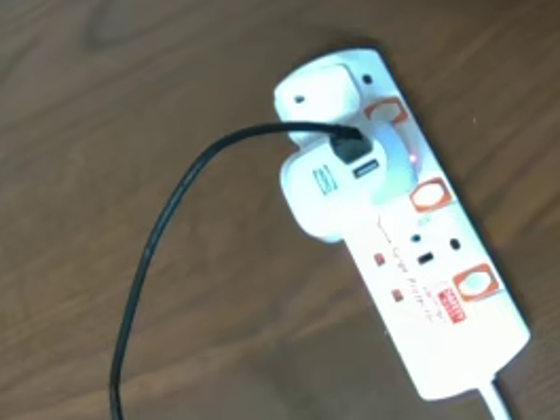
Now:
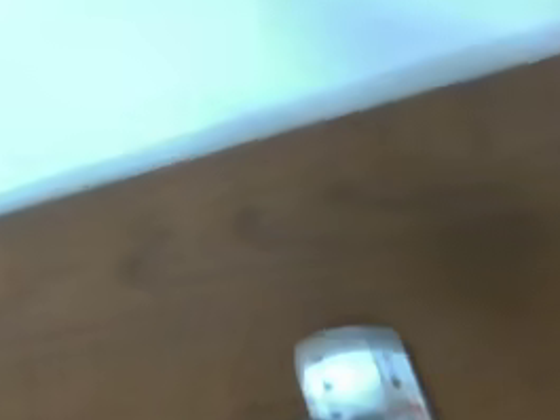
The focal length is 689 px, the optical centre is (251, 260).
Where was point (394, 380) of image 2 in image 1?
[364, 78]
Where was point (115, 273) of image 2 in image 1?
[75, 48]
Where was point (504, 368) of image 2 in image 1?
[479, 39]
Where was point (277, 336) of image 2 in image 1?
[246, 68]
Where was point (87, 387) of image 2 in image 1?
[79, 166]
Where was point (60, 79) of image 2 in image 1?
out of view
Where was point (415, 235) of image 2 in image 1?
out of view
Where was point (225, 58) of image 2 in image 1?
out of view
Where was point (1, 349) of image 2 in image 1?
out of view
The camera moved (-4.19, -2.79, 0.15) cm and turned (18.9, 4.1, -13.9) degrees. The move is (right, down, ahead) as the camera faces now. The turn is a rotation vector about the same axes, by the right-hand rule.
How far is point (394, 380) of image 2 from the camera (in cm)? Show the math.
Match in image 1: (364, 78)
Lens distortion: small
Corrected for the turn = (364, 78) rotated by (-18.9, -4.1, 13.9) degrees = (324, 333)
Disparity in x = 324 - 394 = -70 px
Pixels from centre = 324 - 251 = 73 px
Depth = (focal length · move right - pixels from centre · move ahead) / disparity = (689 · (-4.19) - 73 · 0.15) / (-70) = (-2886.91 - 10.95) / (-70) = -2897.86 / (-70) = 41.4 cm
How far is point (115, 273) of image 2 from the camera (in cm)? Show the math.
Match in image 1: (75, 48)
Lens distortion: small
Corrected for the turn = (75, 48) rotated by (-18.9, -4.1, 13.9) degrees = (60, 238)
Disparity in x = 60 - 115 = -55 px
Pixels from centre = 60 - 251 = -191 px
Depth = (focal length · move right - pixels from centre · move ahead) / disparity = (689 · (-4.19) - (-191) · 0.15) / (-55) = (-2886.91 - (-28.65)) / (-55) = -2858.26 / (-55) = 52.0 cm
